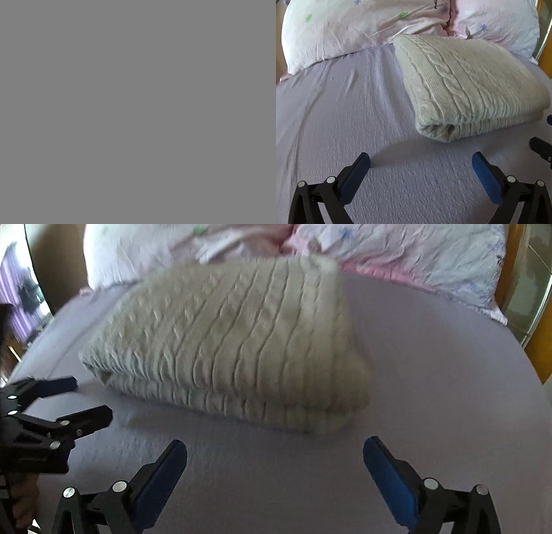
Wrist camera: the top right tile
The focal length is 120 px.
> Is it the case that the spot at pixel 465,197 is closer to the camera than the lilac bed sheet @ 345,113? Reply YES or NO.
YES
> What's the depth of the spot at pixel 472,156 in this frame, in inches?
Its depth is about 4.4 inches.
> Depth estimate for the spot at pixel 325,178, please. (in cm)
Roughly 9.2 centimeters from the viewpoint.
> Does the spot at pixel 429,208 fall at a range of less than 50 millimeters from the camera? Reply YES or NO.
NO
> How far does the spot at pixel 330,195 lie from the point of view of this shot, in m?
Somewhere near 0.046 meters.
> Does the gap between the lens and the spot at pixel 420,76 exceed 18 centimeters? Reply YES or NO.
NO
